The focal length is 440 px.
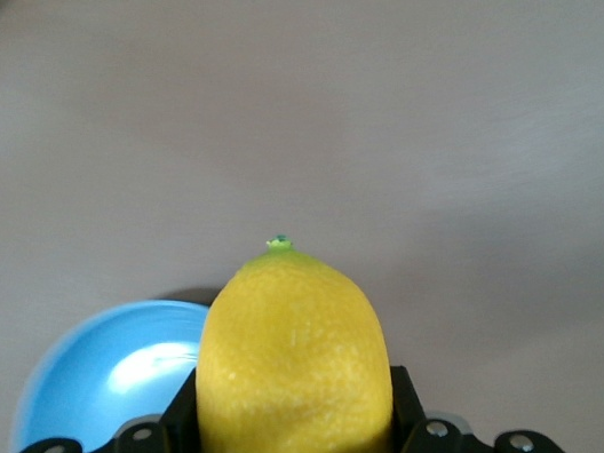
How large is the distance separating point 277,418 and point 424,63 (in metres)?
0.214

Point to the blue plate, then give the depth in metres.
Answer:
(104, 374), 0.285 metres

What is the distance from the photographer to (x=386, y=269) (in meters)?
0.259

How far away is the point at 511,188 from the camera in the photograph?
0.800ft

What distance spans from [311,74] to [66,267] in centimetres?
20.3

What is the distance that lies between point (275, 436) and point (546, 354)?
7.59 inches

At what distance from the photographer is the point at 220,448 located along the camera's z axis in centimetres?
12.1

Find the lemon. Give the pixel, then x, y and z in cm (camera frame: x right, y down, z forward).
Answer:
[293, 357], at (-0.2, 3.6, 12.1)

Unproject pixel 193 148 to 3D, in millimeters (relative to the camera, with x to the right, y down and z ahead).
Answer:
(-68, -49, 282)

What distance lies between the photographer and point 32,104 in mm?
304

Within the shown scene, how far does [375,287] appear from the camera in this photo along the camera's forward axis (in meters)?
0.260

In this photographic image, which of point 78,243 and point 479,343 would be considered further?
point 78,243

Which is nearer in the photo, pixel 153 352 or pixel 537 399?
pixel 537 399

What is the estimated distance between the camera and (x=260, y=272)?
0.145 m

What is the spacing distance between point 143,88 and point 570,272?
0.281m

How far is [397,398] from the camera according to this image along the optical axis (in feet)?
0.426

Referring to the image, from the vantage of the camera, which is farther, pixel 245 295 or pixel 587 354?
pixel 587 354

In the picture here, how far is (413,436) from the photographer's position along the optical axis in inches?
4.22

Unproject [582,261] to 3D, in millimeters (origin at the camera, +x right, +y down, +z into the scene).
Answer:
(157, 20, 237)
